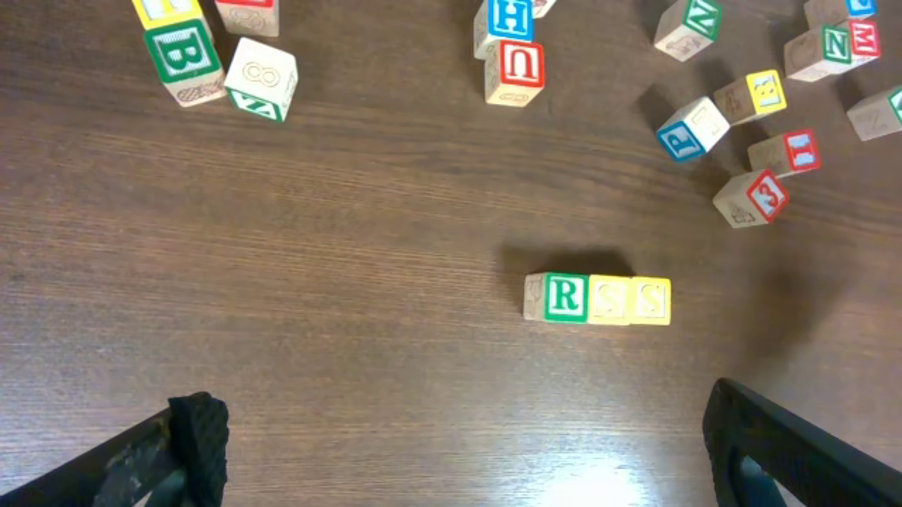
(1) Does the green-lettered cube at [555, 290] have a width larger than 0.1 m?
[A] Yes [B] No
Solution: [B] No
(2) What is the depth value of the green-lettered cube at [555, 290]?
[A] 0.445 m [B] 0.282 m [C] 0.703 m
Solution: [B] 0.282 m
